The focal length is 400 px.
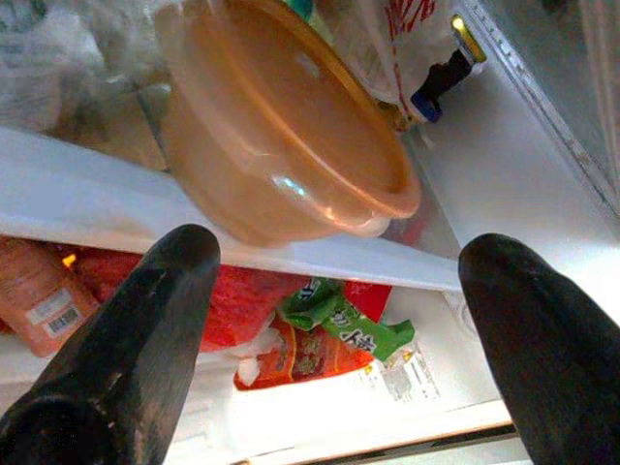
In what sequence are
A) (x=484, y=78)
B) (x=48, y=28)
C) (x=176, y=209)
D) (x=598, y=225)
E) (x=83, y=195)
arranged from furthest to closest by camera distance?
(x=484, y=78) → (x=598, y=225) → (x=48, y=28) → (x=176, y=209) → (x=83, y=195)

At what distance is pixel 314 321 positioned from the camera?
359mm

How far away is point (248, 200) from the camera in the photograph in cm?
14.9

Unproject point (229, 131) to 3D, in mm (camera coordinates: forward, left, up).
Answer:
(121, 26, 31)

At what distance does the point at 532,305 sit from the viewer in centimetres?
7.2

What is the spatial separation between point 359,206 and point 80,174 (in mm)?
95

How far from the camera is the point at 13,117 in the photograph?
19.7 cm

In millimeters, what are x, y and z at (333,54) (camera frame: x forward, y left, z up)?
(198, -11, 91)

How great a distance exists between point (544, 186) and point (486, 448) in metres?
0.310

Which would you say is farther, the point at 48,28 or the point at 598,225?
the point at 598,225

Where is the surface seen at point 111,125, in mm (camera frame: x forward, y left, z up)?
(273, 141, 75)

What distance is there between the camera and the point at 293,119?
4.91 inches

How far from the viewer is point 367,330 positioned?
0.446 m

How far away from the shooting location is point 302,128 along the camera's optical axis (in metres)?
0.126

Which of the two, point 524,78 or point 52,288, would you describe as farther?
point 524,78

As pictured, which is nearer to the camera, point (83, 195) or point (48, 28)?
point (83, 195)

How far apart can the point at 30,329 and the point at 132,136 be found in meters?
0.149

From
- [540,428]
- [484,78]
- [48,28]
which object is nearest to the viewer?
[540,428]

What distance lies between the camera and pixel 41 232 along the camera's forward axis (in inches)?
4.50

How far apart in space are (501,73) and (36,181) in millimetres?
494

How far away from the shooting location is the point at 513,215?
0.448 m

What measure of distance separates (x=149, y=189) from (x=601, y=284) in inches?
17.40

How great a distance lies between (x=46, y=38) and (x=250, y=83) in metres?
0.138
